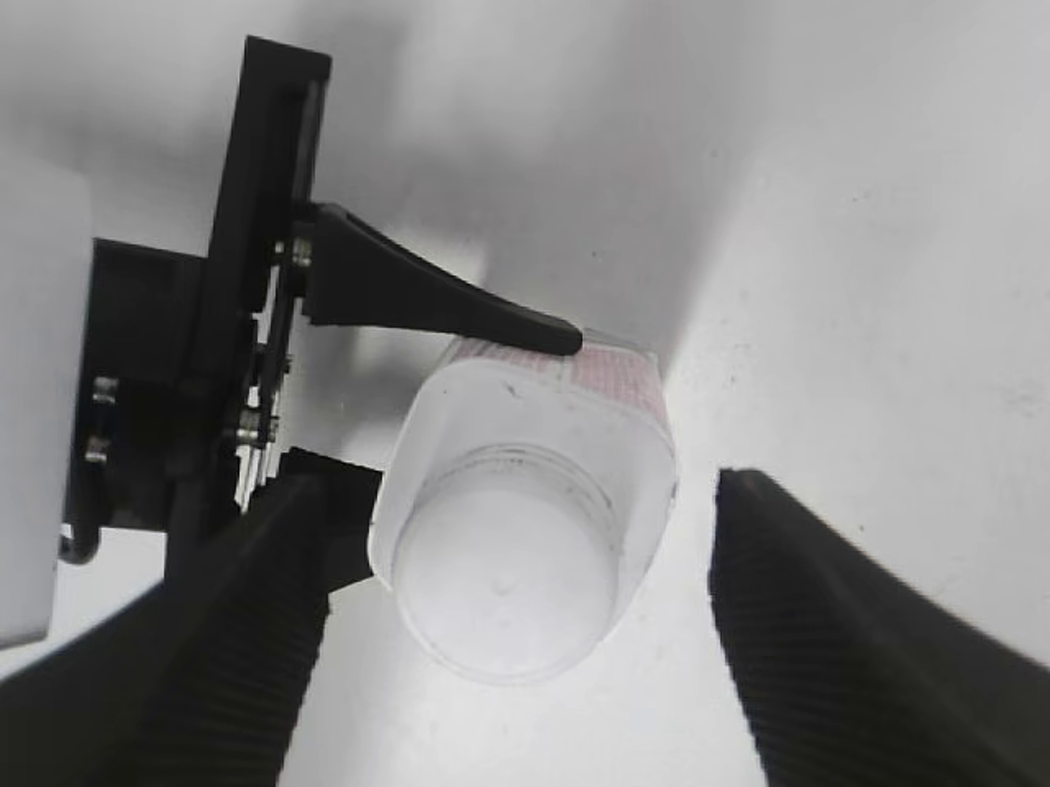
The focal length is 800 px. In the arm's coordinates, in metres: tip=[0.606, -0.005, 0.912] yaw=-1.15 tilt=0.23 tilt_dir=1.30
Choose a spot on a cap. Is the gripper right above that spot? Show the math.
Cap: at (511, 564)
Going straight down, the gripper lands at: (533, 495)
Gap right in the picture ≈ -0.003 m
Gap up in the picture ≈ -0.011 m
Picture right, in the arm's axes = (cos(yaw), sin(yaw)) = (cos(-1.15), sin(-1.15)) = (0.408, -0.913)
Picture up, in the arm's axes = (-sin(yaw), cos(yaw)) = (0.913, 0.408)
Move = gap right × picture right + gap up × picture up = -0.003 × (0.408, -0.913) + (-0.011) × (0.913, 0.408) = (-0.011, -0.002) m
Goal = tip + move = (0.606, -0.005) + (-0.011, -0.002) = (0.595, -0.007) m
Distance to move = √((-0.011)² + (-0.002)²) = 0.011 m
Lined up (within 0.02 m)? 0.011 < 0.02, so yes
